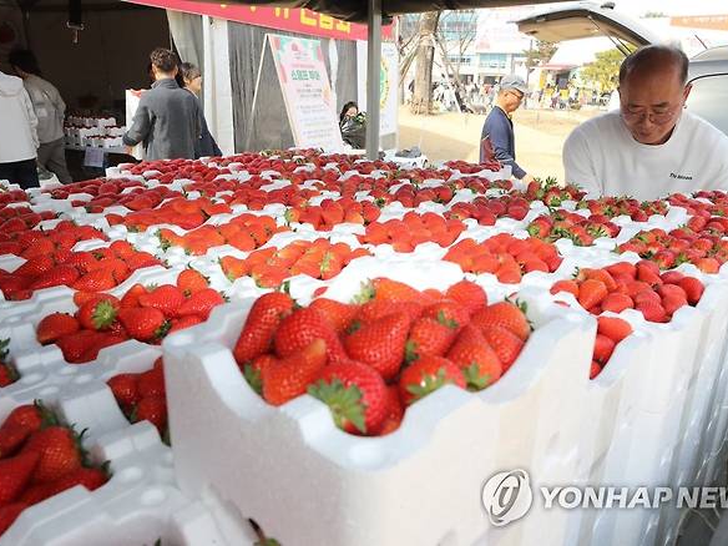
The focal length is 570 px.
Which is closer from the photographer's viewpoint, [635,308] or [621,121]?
[635,308]

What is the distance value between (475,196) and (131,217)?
4.96 ft

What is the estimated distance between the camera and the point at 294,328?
0.79 metres

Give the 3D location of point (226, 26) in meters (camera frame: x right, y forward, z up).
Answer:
(-1.67, 7.01, 2.99)

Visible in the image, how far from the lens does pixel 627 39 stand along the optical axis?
5068 mm

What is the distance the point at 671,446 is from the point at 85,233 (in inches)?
71.7

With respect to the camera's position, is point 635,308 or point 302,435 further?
point 635,308

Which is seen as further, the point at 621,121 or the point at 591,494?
the point at 621,121

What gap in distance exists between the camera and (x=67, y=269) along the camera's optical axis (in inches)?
60.4

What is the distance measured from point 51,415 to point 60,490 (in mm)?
177

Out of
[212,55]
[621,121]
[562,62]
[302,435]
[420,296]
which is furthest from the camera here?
[562,62]

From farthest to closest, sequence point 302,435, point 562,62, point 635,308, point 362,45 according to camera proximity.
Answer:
1. point 562,62
2. point 362,45
3. point 635,308
4. point 302,435

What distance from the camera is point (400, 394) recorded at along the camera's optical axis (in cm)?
75

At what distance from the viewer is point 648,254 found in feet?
5.97

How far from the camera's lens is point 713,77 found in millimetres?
4550

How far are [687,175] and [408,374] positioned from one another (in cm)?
302

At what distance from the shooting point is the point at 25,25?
9.98 meters

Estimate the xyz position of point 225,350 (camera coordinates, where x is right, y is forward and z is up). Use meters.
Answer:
(-0.18, 0.73, -0.10)

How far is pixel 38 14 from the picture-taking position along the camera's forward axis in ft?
33.1

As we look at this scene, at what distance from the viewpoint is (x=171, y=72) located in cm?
448

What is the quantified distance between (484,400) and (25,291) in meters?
1.26

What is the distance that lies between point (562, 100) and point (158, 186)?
35017 millimetres

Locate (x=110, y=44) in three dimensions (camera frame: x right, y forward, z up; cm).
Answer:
(-442, 1008, 399)
